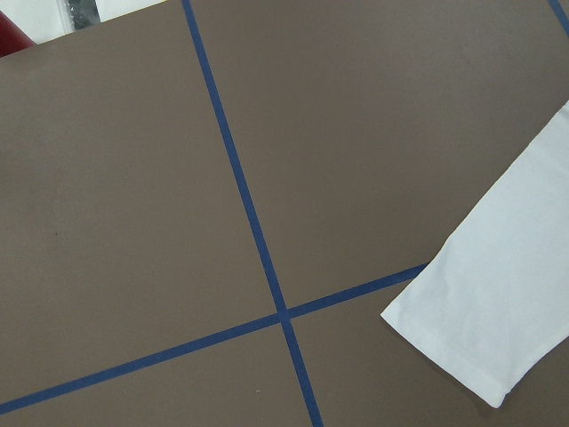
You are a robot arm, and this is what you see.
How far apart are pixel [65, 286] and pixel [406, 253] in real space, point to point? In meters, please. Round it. 0.36
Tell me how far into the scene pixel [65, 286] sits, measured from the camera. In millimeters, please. 434
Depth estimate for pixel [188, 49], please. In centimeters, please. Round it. 49
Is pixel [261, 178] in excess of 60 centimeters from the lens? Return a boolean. False
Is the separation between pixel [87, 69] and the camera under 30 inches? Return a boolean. True
